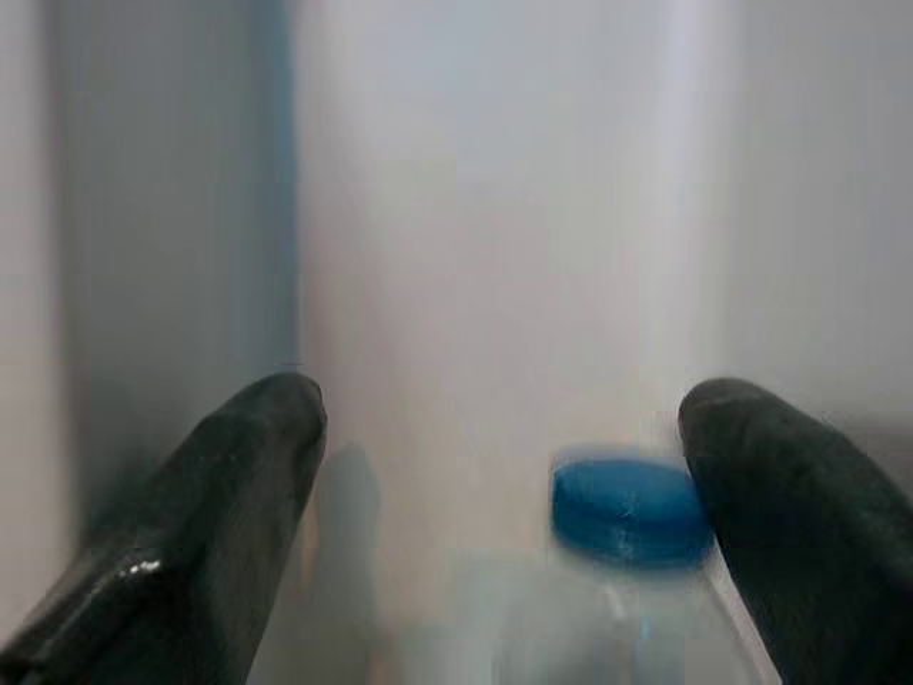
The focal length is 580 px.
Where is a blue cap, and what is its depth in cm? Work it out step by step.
Position in the image: (628, 505)
Endpoints: (551, 513), (704, 513)
Span in the image = 704 - 551 = 153 px
Real span ~ 2.4 cm
Distance from the camera = focal length * real span / span in the image = 580 * 2.4 / 153 = 9.1 cm
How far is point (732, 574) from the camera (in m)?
0.081
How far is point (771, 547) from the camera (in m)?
0.072
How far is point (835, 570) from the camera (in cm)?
6.1
